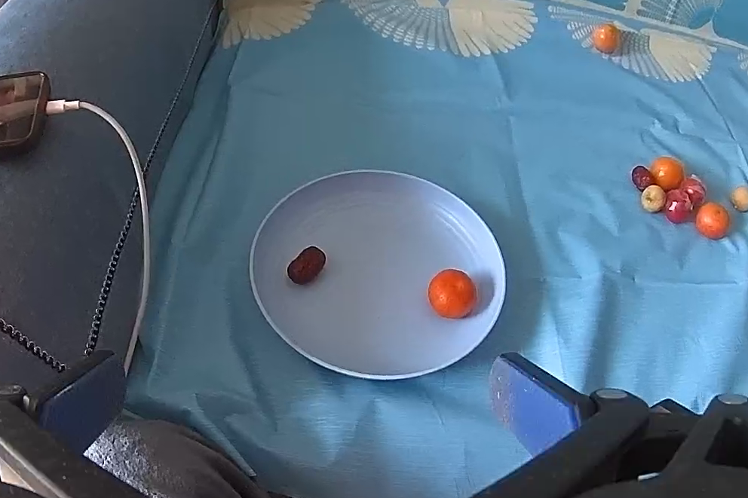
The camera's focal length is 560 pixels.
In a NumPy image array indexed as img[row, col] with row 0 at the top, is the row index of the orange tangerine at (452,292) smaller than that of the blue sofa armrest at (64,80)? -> No.
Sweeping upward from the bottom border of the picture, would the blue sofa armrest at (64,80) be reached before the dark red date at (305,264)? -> No.
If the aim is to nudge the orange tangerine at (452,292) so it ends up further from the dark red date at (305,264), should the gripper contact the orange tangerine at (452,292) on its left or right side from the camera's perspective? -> Left.
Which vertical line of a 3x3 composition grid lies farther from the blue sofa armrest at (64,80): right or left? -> Right.
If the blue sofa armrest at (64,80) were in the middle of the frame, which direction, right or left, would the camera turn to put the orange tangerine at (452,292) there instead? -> Right.
